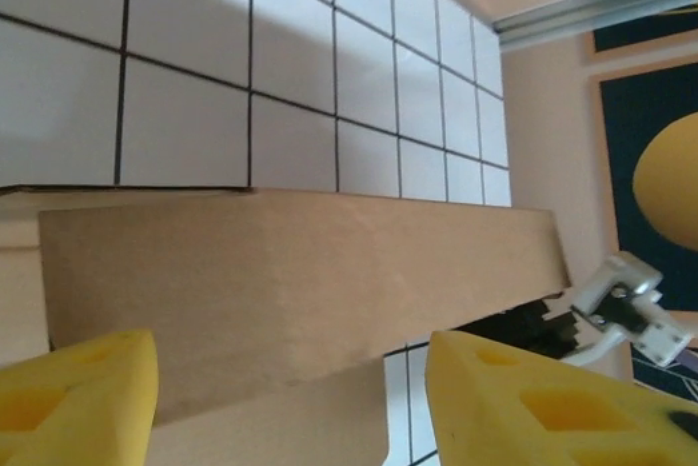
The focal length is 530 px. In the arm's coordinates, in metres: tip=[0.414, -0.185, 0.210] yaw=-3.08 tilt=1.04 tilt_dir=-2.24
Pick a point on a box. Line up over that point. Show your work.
Box: pixel (275, 297)
Going straight down, the gripper lands at: (185, 344)
Error right in the image ≈ 0.027 m
Error up in the image ≈ 0.009 m
Image right, in the arm's axes = (cos(yaw), sin(yaw)) = (cos(-3.08), sin(-3.08)) = (-0.998, -0.062)
Image up, in the arm's axes = (-sin(yaw), cos(yaw)) = (0.062, -0.998)
Move = error right × image right + error up × image up = 0.027 × (-0.998, -0.062) + 0.009 × (0.062, -0.998) = (-0.026, -0.011) m
New position = tip + move = (0.414, -0.185) + (-0.026, -0.011) = (0.388, -0.196) m
Length of the move = √((-0.026)² + (-0.011)²) = 0.028 m
Lined up already (within 0.02 m)? 0.028 ≥ 0.02, so no
